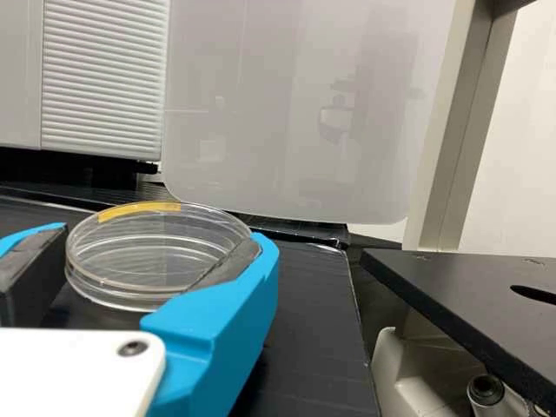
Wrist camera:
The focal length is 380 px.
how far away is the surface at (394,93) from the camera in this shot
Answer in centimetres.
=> Approx. 28.6 centimetres
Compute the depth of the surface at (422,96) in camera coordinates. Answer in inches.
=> Approx. 11.3 inches
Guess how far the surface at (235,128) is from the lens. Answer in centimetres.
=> Approx. 29.6 centimetres
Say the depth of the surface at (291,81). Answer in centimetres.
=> Approx. 28.4 centimetres
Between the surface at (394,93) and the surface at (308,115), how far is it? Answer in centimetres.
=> Approx. 6.6 centimetres
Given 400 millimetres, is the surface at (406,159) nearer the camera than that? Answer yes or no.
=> Yes
